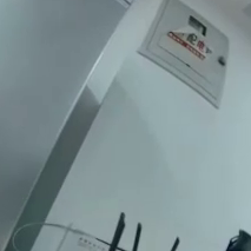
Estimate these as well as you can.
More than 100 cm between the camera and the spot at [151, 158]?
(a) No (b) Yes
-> a
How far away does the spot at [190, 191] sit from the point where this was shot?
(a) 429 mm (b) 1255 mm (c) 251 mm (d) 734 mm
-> d
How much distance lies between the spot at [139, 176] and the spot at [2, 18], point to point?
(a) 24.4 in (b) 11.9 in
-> a
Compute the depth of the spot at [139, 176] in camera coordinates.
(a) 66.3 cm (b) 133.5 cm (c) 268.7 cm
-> a
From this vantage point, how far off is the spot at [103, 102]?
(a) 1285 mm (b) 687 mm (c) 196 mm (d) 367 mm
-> b
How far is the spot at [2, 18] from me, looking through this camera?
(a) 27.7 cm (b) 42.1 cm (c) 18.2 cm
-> a
